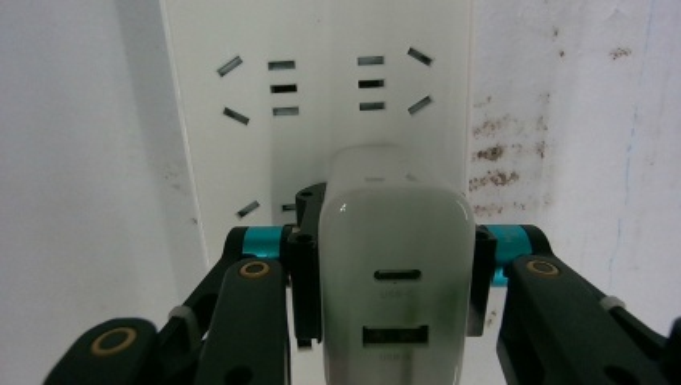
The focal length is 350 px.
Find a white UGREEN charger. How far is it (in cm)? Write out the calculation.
Position in the image: (395, 220)
Edges: (320, 265), (471, 265)
Size in pixels = 471 - 320 = 151 px
Physical size ≈ 3.0 cm
Distance from the camera = focal length × physical size / size in pixels = 350 × 3.0 / 151 = 7.0 cm
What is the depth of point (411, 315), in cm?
7.1
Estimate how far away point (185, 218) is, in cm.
13.7
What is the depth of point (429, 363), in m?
0.074
